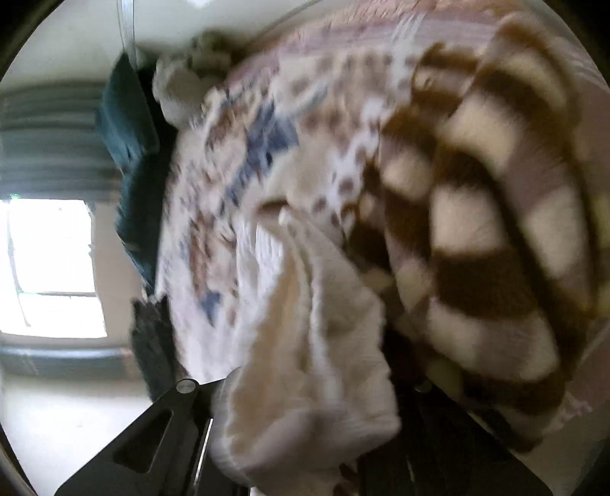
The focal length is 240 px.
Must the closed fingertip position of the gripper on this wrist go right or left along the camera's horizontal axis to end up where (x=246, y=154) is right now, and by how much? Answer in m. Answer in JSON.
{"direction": "left", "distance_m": 0.062}

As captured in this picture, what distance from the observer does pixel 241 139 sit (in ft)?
0.82

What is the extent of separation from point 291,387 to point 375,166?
0.10m

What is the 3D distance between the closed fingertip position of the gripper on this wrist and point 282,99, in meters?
0.20

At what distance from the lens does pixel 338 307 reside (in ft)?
0.26

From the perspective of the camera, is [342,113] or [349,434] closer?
[349,434]

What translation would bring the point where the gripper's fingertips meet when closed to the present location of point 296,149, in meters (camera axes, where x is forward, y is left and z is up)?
(0.032, 0.006, 0.118)

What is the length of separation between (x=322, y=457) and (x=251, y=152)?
249mm

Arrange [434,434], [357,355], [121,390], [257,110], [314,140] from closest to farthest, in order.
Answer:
[434,434], [357,355], [314,140], [257,110], [121,390]

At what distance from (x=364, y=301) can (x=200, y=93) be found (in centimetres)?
59.8

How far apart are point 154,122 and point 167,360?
0.83 m

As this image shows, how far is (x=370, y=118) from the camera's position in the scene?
4.30 inches

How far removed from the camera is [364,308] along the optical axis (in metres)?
0.08

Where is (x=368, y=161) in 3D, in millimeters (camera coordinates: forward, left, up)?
(111, -34, 51)

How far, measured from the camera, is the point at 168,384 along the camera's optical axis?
0.50 m

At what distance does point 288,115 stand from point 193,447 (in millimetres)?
219

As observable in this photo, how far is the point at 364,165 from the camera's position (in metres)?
0.11

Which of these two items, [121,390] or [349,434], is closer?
[349,434]

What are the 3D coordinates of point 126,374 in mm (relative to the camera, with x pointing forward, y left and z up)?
(1679, 1813, -1178)

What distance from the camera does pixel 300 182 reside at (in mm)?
156

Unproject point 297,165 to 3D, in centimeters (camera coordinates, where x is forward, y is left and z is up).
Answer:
(15.9, 0.3, 6.8)

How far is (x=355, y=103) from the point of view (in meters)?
0.12

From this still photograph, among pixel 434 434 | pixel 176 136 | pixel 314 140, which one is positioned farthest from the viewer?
pixel 176 136

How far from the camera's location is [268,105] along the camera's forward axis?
203mm

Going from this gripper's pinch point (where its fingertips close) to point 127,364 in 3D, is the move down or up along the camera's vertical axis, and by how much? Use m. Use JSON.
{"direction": "down", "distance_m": 1.056}

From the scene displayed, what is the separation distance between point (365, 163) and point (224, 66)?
20.64 inches
